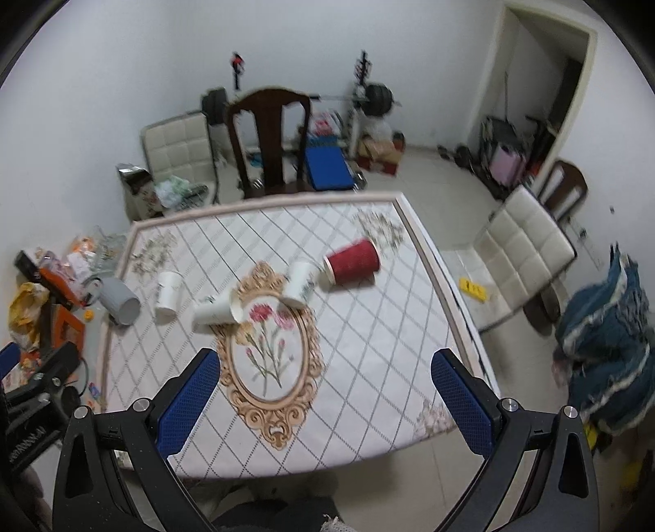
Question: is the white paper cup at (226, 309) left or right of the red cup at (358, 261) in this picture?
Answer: left

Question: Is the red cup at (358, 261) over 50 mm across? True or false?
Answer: True

